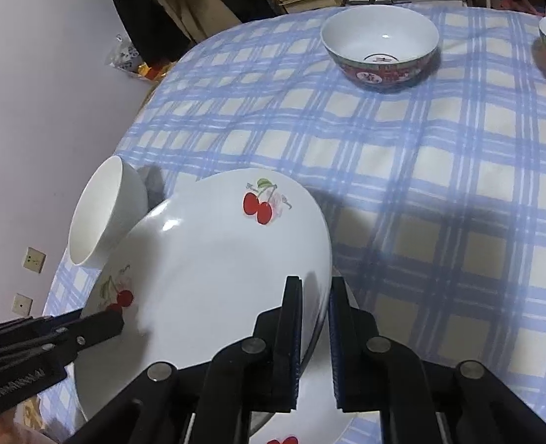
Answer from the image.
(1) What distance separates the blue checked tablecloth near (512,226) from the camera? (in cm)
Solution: Depth: 16.2 centimeters.
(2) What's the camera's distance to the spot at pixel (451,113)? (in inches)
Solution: About 8.2 inches.
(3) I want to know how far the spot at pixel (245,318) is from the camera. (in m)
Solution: Roughly 0.157 meters from the viewpoint.
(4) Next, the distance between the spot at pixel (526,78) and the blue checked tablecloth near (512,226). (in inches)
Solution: Just about 6.2 inches.
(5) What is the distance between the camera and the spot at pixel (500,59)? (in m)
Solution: Around 0.204 meters.
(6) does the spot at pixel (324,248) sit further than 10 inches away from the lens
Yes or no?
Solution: no
